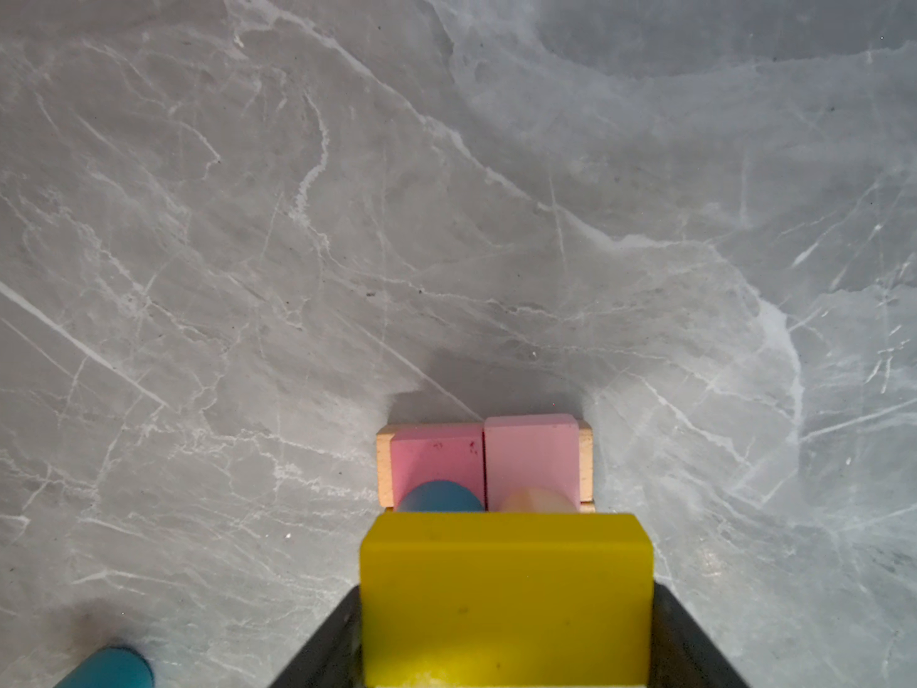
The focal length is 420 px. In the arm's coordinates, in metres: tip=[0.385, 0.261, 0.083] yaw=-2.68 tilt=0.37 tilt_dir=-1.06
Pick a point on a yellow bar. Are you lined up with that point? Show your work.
Yellow bar: pixel (504, 639)
Going straight down, the gripper lands at: (504, 606)
Offset right in the picture ≈ 0.000 m
Offset up in the picture ≈ 0.001 m
Picture right, in the arm's axes = (cos(yaw), sin(yaw)) = (cos(-2.68), sin(-2.68)) = (-0.895, -0.445)
Picture up, in the arm's axes = (-sin(yaw), cos(yaw)) = (0.445, -0.895)
Move = offset right × picture right + offset up × picture up = 0.000 × (-0.895, -0.445) + 0.001 × (0.445, -0.895) = (0.000, -0.001) m
New position = tip + move = (0.385, 0.261) + (0.000, -0.001) = (0.385, 0.260) m
Distance to move = √(0.000² + (-0.001)²) = 0.001 m
Lined up (within 0.02 m)? 0.001 < 0.02, so yes
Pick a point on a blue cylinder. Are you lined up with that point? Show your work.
Blue cylinder: pixel (439, 499)
Going straight down, the gripper lands at: (504, 606)
Offset right in the picture ≈ -0.020 m
Offset up in the picture ≈ 0.011 m
Picture right, in the arm's axes = (cos(yaw), sin(yaw)) = (cos(-2.68), sin(-2.68)) = (-0.895, -0.445)
Picture up, in the arm's axes = (-sin(yaw), cos(yaw)) = (0.445, -0.895)
Move = offset right × picture right + offset up × picture up = -0.020 × (-0.895, -0.445) + 0.011 × (0.445, -0.895) = (0.023, -0.001) m
New position = tip + move = (0.385, 0.261) + (0.023, -0.001) = (0.408, 0.260) m
Distance to move = √(0.023² + (-0.001)²) = 0.023 m
Lined up (within 0.02 m)? 0.023 ≥ 0.02, so no
